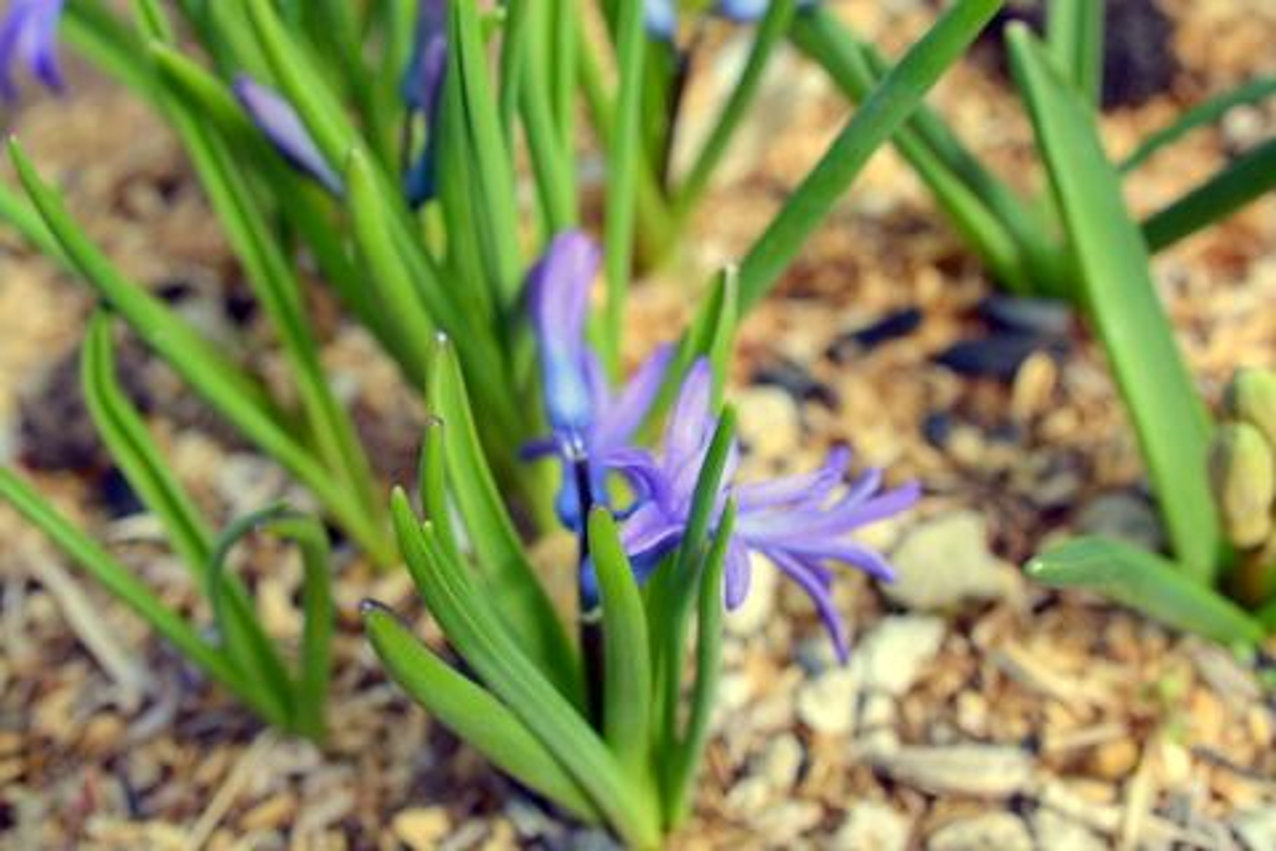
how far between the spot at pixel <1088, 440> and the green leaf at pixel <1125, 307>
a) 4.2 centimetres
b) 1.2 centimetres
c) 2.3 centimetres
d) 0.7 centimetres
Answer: a
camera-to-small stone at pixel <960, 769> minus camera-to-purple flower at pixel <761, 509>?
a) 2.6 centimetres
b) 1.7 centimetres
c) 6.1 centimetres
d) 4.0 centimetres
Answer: d
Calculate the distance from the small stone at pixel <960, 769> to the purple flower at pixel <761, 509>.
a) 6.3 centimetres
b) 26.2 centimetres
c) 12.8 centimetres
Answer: a
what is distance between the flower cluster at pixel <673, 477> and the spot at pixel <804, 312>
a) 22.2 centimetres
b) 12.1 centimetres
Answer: b
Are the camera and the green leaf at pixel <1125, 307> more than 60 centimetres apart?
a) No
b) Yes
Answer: a
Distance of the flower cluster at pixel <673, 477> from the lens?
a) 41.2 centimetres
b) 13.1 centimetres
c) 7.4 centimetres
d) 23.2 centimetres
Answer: d
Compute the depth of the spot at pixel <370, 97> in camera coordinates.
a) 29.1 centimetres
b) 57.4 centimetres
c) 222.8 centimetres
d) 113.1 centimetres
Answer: a
